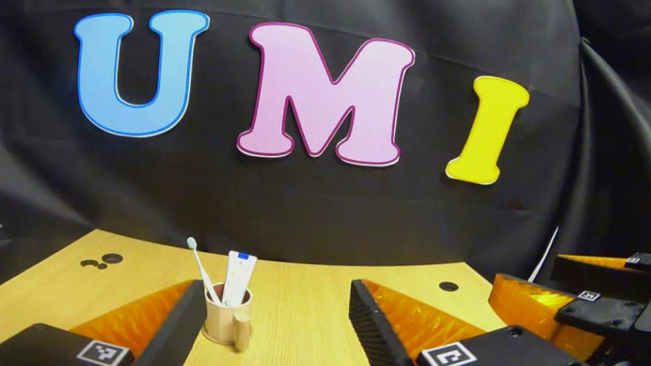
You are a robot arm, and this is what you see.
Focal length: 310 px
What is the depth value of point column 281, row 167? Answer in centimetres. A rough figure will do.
64
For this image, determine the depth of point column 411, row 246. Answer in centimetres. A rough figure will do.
76
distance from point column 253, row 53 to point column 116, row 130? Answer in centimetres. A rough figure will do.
36
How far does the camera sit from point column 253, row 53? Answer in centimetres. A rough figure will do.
54
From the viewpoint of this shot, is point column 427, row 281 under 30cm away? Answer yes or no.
no
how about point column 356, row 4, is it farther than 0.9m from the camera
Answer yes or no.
no
